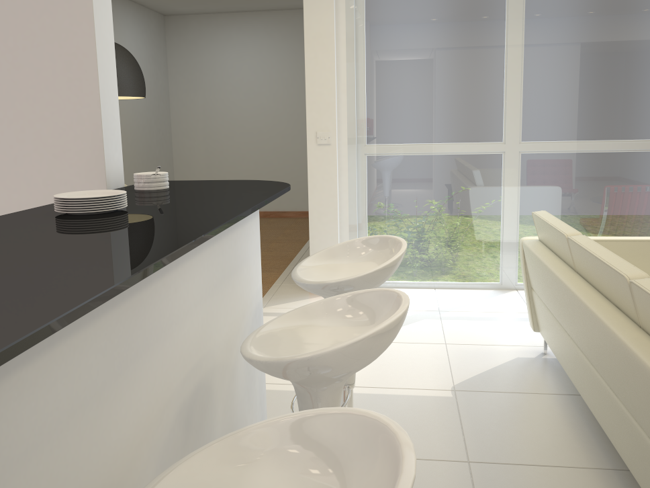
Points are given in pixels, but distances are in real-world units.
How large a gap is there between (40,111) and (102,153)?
305 mm

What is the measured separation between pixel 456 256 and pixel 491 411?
230cm

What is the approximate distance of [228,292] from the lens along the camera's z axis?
1.96m

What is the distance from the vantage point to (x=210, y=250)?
1768 mm

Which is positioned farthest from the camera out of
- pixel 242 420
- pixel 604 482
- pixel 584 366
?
pixel 584 366

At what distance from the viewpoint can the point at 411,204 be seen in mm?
5179

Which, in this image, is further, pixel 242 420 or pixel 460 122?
pixel 460 122

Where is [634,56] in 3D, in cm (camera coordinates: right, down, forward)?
(249, -151, 471)

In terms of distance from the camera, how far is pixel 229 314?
1.98 metres

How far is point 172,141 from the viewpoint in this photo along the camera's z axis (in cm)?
950

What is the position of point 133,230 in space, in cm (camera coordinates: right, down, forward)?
(-47, -3, 146)

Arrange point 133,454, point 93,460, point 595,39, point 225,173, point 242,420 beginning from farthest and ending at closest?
point 225,173, point 595,39, point 242,420, point 133,454, point 93,460

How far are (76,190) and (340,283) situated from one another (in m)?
1.18

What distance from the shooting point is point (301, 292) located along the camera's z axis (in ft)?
17.2

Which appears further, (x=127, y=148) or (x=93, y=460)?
(x=127, y=148)

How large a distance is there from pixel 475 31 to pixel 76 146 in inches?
141

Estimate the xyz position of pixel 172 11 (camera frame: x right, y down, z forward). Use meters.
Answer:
(-2.31, -3.51, 8.80)

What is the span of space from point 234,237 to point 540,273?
6.19 feet

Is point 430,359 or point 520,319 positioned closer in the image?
point 430,359

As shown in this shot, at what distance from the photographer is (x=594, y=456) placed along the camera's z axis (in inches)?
104

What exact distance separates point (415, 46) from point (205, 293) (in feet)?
12.5

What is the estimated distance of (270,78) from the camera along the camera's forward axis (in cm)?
909

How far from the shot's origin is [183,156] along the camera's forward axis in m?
9.52
